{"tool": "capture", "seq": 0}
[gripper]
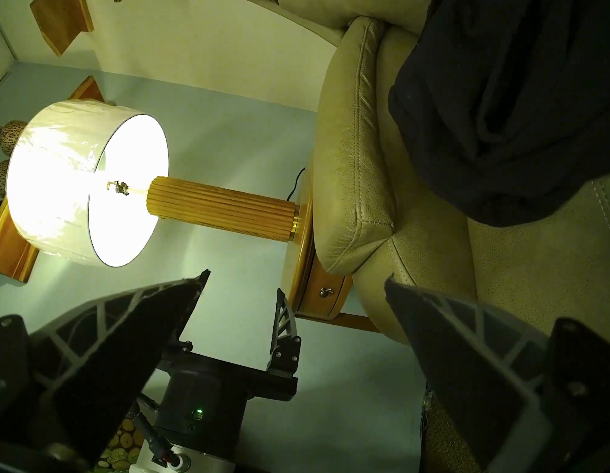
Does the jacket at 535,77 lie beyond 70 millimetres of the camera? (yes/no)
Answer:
Yes
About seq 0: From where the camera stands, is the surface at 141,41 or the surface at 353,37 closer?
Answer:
surface at 353,37
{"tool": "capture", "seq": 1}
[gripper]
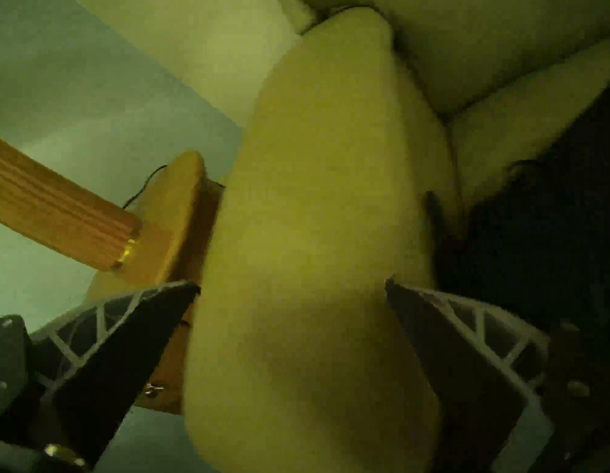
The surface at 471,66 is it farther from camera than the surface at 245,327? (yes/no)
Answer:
Yes
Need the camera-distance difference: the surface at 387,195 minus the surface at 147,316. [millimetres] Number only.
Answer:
73
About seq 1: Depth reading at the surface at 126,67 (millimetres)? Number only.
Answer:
938
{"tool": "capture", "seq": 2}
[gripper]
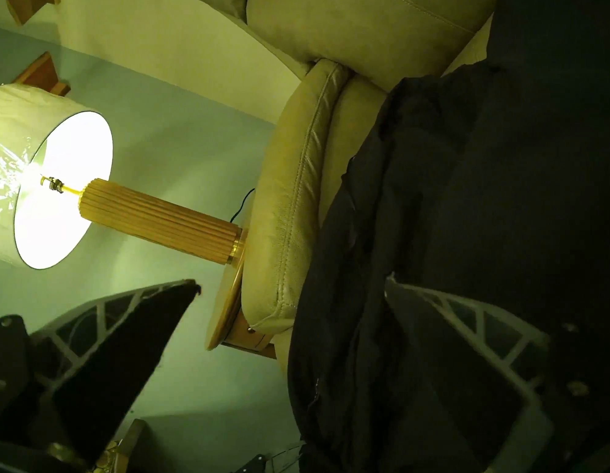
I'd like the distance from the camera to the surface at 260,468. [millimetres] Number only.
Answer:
256
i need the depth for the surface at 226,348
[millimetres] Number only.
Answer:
1078
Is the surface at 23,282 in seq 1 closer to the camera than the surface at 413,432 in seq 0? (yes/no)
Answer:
Yes
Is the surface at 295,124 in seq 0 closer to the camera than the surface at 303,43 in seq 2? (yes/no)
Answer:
No
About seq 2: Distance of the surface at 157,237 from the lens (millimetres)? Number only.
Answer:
753
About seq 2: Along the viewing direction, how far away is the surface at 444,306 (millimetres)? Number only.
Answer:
87
